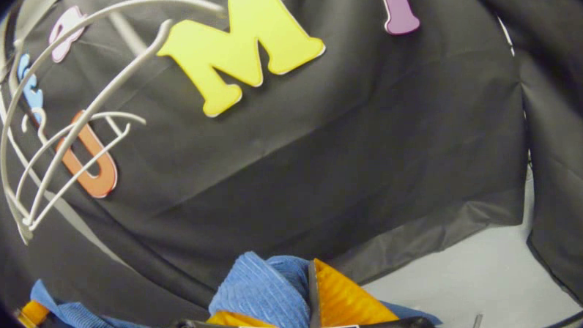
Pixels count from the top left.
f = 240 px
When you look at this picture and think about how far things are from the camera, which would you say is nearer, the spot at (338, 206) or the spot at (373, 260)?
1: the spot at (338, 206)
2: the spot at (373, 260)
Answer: 1
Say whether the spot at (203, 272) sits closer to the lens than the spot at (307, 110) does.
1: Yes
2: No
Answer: 2
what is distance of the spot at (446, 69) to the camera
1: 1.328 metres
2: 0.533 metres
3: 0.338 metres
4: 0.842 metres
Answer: 2
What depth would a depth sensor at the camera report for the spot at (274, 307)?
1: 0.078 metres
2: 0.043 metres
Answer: 1
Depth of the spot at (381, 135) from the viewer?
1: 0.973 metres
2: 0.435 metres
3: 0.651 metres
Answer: 3
